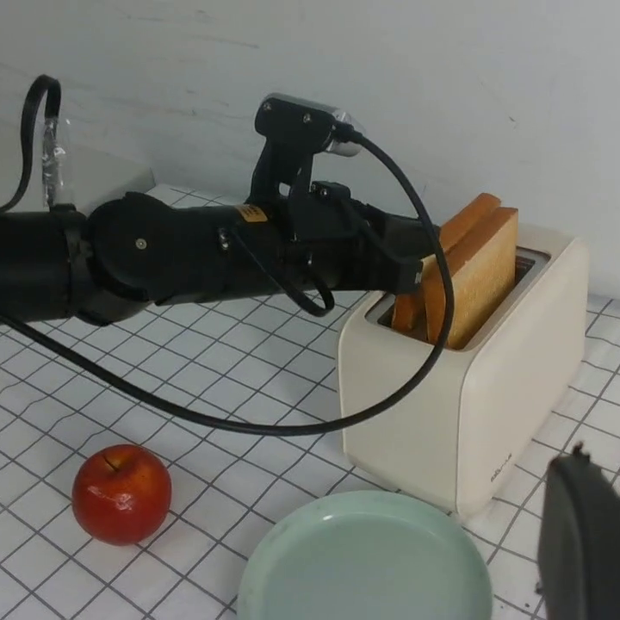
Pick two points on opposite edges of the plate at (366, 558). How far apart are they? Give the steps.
Real span ≈ 17.7 cm
Edge pixels: (252, 555), (479, 555)
Span in pixels = 479 − 252 = 227 px
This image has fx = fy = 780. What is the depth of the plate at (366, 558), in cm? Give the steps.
Distance from the camera = focal length × real span ÷ span in pixels = 780 × 17.7 ÷ 227 = 60.8 cm
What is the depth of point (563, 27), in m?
0.707
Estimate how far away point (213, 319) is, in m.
0.948
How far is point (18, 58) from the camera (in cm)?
128.2
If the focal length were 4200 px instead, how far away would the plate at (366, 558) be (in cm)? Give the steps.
Distance from the camera = focal length × real span ÷ span in pixels = 4200 × 17.7 ÷ 227 = 327.5 cm
